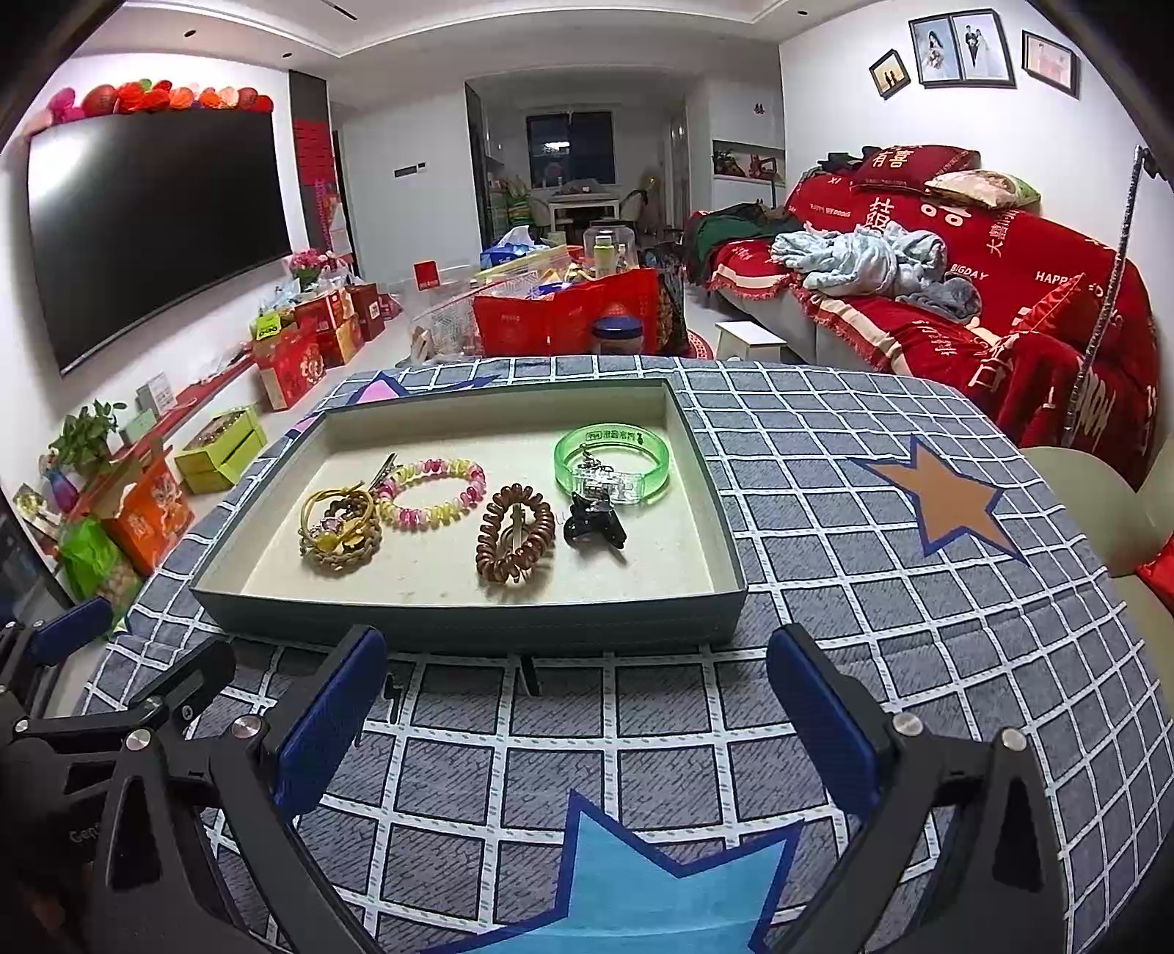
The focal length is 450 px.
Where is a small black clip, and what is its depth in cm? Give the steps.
Location: (588, 514)
Endpoints: (568, 518), (621, 524)
Size in pixels = sqrt((621 - 568)**2 + (524 - 518)**2) = 53 px
True size ~ 2.8 cm
Distance from the camera = focal length * true size / size in pixels = 450 * 2.8 / 53 = 23.8 cm
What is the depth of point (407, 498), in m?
0.287
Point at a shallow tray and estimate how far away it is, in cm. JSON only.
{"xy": [679, 571], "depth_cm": 22.8}
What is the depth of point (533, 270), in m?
0.979
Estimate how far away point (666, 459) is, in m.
0.280
